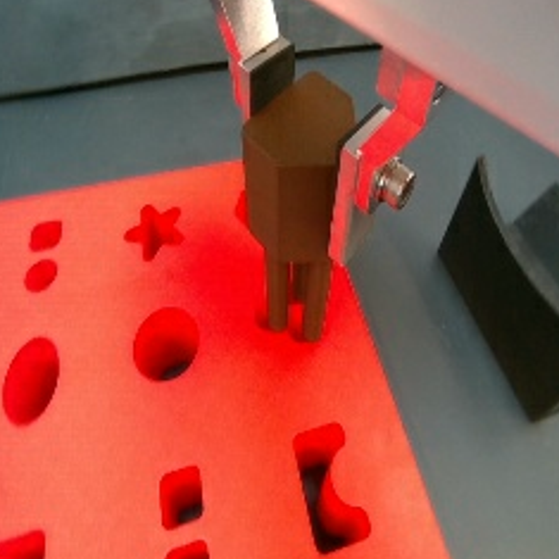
> Distance from the point at x=198, y=86 to the point at x=446, y=405, in centimetres? Answer in JSON.
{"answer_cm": 34}
> Depth ordering question: the point at x=198, y=86 in front of the point at x=331, y=438 relative to the camera? Answer in JSON.
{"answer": false}
> Where along the depth axis is the point at x=160, y=8, counting from the camera, in centimetres? Answer in JSON.
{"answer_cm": 40}
> Is the point at x=446, y=405 nearer than 40 cm to the camera or not? Answer in JSON.
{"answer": true}
